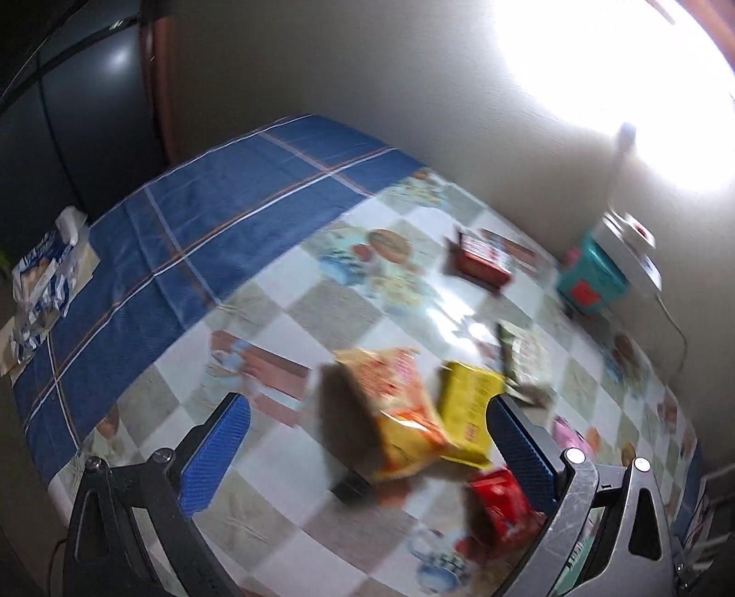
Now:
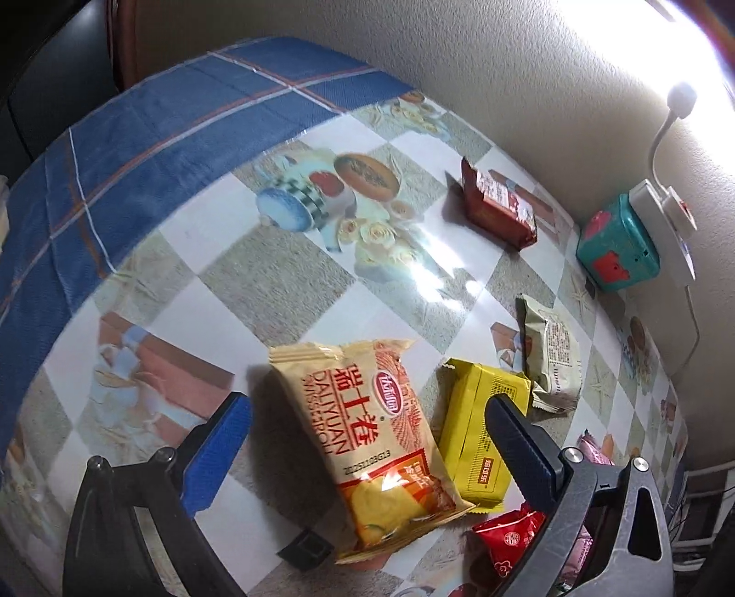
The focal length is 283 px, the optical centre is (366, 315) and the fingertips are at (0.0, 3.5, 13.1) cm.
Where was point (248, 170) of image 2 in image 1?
[310, 243]
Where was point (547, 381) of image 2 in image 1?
[517, 376]
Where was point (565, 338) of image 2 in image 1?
[535, 348]
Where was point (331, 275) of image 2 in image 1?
[369, 312]
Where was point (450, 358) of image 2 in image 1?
[446, 362]
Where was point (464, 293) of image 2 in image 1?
[455, 321]
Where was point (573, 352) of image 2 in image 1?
[543, 358]
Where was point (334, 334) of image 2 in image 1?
[371, 346]
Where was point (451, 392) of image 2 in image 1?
[447, 383]
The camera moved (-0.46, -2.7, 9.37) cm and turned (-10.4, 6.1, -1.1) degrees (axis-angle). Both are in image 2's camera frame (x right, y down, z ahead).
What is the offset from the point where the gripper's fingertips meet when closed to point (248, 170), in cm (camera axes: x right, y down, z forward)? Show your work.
In image 1: (310, 243)
Lens distortion: too large to triangulate
Depth by eye ≈ 16.1 cm
Right of the camera ≈ -8.0 cm
Down from the camera ≈ -9.8 cm
From the fingertips = (right, down, depth) - fingertips = (-8.0, -9.8, 16.1) - (0.0, 3.5, 13.1) = (-8.0, -13.3, 3.0) cm
If I closed now, would that point be between the fingertips? no
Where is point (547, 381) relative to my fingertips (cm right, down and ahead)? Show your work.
In image 1: (517, 376)
Lens distortion: too large to triangulate
Depth by eye ≈ 14.9 cm
Right of the camera ≈ 11.5 cm
Down from the camera ≈ 4.2 cm
From the fingertips = (right, down, depth) - fingertips = (11.5, 4.2, 14.9) - (0.0, 3.5, 13.1) = (11.5, 0.7, 1.8) cm
If I closed now, would that point be between the fingertips? no
